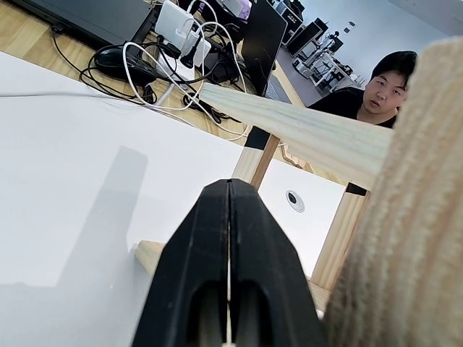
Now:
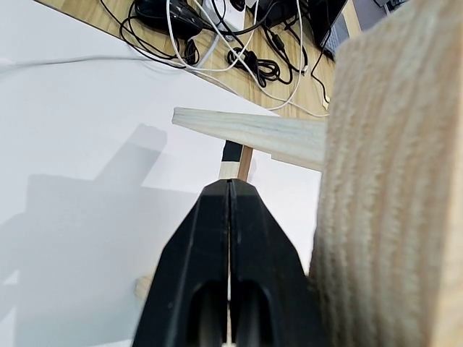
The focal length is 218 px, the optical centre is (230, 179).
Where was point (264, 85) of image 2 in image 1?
[219, 122]
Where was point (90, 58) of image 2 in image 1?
[50, 94]
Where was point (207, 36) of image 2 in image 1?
[163, 85]
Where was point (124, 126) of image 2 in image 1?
[83, 149]
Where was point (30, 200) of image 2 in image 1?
out of view
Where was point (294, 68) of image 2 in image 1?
hidden
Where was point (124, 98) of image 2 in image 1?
[84, 126]
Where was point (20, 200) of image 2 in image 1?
out of view
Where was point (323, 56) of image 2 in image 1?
hidden
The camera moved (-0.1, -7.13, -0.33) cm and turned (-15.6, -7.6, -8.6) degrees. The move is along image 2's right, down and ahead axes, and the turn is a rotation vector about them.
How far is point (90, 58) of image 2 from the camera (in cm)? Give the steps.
Match in image 1: (50, 94)
Lens distortion: small
Corrected for the turn = (50, 94) rotated by (15.6, 7.6, 8.6) degrees = (88, 1)
Parallax in y = 1 - 58 = -57 px
Pixels from centre = 1 - 179 = -178 px
Depth = (focal length · move down - pixels from centre · move ahead) / parallax = (218 · (-7.13) - (-178) · (-0.33)) / (-57) = (-1554.34 - 58.74) / (-57) = -1613.08 / (-57) = 28.3 cm
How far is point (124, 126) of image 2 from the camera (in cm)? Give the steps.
Match in image 1: (83, 149)
Lens distortion: small
Corrected for the turn = (83, 149) rotated by (15.6, 7.6, 8.6) degrees = (122, 69)
Parallax in y = 69 - 126 = -57 px
Pixels from centre = 69 - 179 = -110 px
Depth = (focal length · move down - pixels from centre · move ahead) / parallax = (218 · (-7.13) - (-110) · (-0.33)) / (-57) = (-1554.34 - 36.3) / (-57) = -1590.64 / (-57) = 27.9 cm
